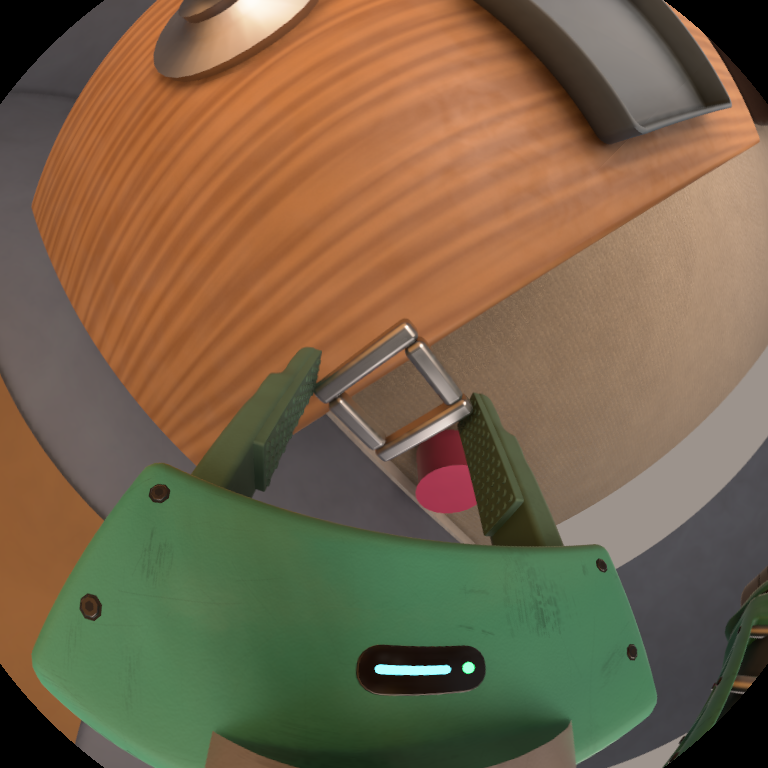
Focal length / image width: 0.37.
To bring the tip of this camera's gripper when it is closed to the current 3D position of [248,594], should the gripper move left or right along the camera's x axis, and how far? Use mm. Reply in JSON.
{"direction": "left", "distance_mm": 24}

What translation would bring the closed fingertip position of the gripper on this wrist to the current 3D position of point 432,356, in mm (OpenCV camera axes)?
(15, -12, -29)

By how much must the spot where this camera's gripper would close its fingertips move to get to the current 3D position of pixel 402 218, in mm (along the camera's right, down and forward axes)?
(9, -125, 44)

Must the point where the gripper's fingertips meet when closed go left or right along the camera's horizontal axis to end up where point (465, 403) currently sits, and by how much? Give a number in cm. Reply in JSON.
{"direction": "right", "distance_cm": 3.2}

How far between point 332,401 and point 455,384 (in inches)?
2.23

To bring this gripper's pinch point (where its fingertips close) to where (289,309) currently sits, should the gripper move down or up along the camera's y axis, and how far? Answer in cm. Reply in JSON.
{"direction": "up", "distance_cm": 6.4}

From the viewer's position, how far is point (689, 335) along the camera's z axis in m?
0.948

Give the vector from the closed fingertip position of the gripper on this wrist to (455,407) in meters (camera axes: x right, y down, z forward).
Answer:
(0.027, 0.010, -0.018)

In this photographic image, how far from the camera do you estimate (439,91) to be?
0.443 feet

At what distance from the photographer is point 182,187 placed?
173 millimetres

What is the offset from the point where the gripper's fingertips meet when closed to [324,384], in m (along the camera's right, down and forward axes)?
(-0.032, -0.001, -0.020)

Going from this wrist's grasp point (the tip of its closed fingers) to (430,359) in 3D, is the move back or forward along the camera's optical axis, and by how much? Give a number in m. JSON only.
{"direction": "back", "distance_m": 0.029}

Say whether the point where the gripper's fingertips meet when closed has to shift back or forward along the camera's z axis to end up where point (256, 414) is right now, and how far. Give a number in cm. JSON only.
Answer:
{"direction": "back", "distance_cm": 6.6}

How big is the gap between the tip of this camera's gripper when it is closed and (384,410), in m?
1.129

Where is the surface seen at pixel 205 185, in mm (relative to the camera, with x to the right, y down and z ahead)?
(-158, -175, 175)

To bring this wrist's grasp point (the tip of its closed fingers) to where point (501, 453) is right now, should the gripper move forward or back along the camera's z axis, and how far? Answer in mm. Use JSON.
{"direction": "back", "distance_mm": 47}

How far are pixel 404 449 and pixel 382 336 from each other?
0.059 meters

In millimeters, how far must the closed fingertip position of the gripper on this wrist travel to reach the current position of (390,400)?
1099

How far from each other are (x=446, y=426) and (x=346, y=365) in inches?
2.15

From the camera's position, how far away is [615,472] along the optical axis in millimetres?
1419
